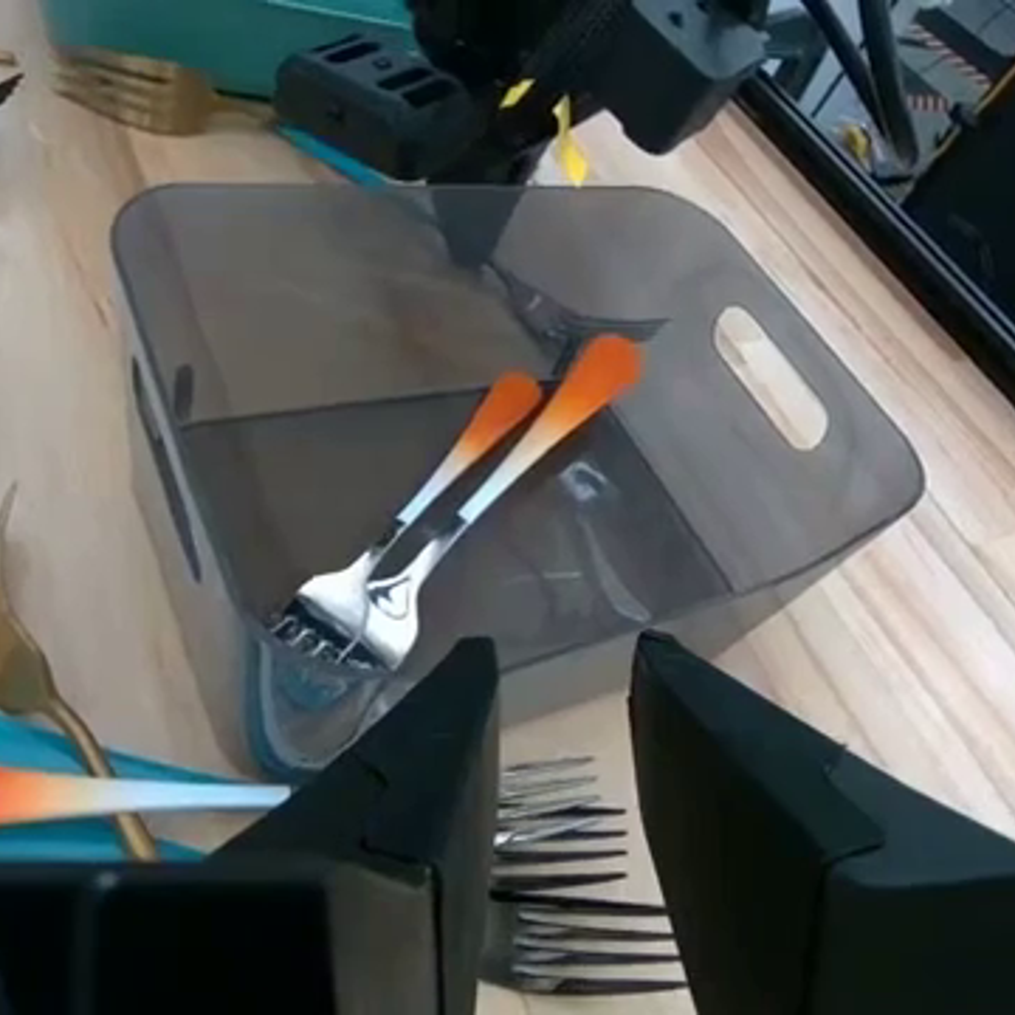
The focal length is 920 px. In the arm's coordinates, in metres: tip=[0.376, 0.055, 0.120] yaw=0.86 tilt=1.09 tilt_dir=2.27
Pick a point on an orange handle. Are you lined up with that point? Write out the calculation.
Orange handle: at (18, 799)
Going straight down, the gripper lands at: (356, 964)
Error right in the picture ≈ -0.078 m
Error up in the picture ≈ 0.024 m
Picture right, in the arm's axes = (cos(yaw), sin(yaw)) = (cos(0.86), sin(0.86)) = (0.652, 0.758)
Picture up, in the arm's axes = (-sin(yaw), cos(yaw)) = (-0.758, 0.652)
Move = error right * picture right + error up * picture up = -0.078 * (0.652, 0.758) + 0.024 * (-0.758, 0.652) = (-0.069, -0.043) m
New position = tip + move = (0.376, 0.055) + (-0.069, -0.043) = (0.307, 0.012) m
Length of the move = sqrt((-0.069)^2 + (-0.043)^2) = 0.081 m
Lined up (within 0.02 m)? 0.081 >= 0.02, so no
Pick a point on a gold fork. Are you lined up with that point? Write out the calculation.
Gold fork: at (18, 635)
Going straight down, the gripper lands at: (356, 964)
Error right in the picture ≈ -0.088 m
Error up in the picture ≈ 0.060 m
Picture right, in the arm's axes = (cos(yaw), sin(yaw)) = (cos(0.86), sin(0.86)) = (0.652, 0.758)
Picture up, in the arm's axes = (-sin(yaw), cos(yaw)) = (-0.758, 0.652)
Move = error right * picture right + error up * picture up = -0.088 * (0.652, 0.758) + 0.060 * (-0.758, 0.652) = (-0.103, -0.028) m
New position = tip + move = (0.376, 0.055) + (-0.103, -0.028) = (0.273, 0.027) m
Length of the move = sqrt((-0.103)^2 + (-0.028)^2) = 0.107 m
Lined up (within 0.02 m)? 0.107 >= 0.02, so no
